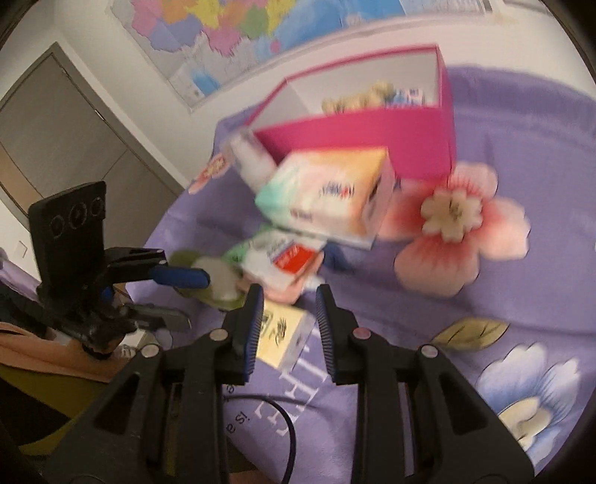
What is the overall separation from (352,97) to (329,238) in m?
0.161

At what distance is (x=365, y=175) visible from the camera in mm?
185

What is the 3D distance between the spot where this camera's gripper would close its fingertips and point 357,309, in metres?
0.075

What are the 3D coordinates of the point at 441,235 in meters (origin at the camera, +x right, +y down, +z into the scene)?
(0.131, 0.000, 0.167)

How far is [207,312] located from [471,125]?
42.3 cm

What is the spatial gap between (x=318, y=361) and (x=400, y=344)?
0.067 metres

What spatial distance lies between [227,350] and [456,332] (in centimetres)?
14.7

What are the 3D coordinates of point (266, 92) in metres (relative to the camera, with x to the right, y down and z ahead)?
(-0.058, -0.359, 0.495)

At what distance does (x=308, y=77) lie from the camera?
33.8cm

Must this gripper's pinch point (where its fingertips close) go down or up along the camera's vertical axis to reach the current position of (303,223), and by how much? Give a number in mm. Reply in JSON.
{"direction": "up", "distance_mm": 48}

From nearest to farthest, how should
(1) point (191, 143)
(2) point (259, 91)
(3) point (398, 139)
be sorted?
(3) point (398, 139)
(2) point (259, 91)
(1) point (191, 143)

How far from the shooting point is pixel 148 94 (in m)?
0.738

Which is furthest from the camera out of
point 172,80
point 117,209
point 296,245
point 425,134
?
point 117,209

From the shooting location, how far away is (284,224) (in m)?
0.257

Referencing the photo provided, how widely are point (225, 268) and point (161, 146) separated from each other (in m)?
1.332

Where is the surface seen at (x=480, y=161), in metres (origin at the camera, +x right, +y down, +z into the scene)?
(0.213, -0.082, 0.179)

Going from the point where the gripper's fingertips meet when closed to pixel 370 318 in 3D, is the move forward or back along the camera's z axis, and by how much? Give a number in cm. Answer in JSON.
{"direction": "forward", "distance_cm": 3.4}

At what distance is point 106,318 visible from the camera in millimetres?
106

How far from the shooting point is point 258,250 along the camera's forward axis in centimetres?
23.1

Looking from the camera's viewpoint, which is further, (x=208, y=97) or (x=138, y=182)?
(x=138, y=182)

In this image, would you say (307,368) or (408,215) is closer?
(307,368)

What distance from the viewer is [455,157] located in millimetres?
197

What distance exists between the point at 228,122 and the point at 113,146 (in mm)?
1036

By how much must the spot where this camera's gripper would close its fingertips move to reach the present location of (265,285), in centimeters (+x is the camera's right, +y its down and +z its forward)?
(-2.3, 1.0, 7.8)

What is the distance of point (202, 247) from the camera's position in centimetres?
35.1

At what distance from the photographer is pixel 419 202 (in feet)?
0.659

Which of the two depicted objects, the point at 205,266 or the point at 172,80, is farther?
the point at 172,80
